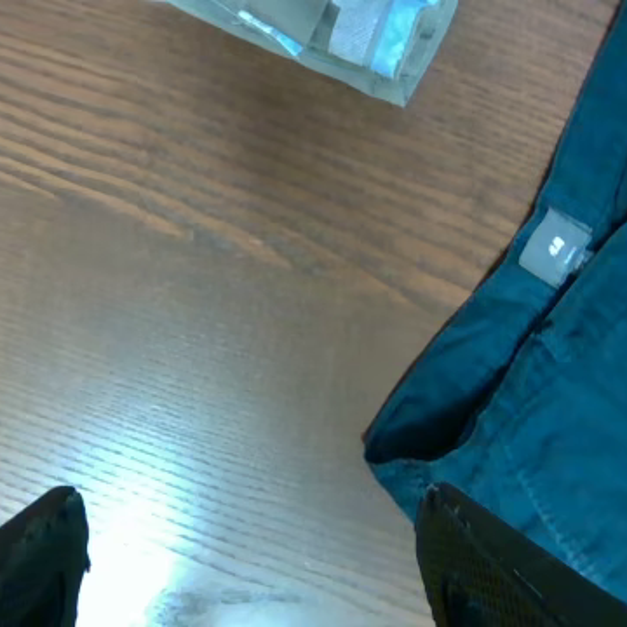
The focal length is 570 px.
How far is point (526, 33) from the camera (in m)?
0.331
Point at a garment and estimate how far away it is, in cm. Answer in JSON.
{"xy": [594, 401], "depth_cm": 33.2}
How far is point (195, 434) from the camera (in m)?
0.325
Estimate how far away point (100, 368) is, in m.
0.322
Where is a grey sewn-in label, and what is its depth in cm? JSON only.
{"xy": [556, 253], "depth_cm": 32.8}
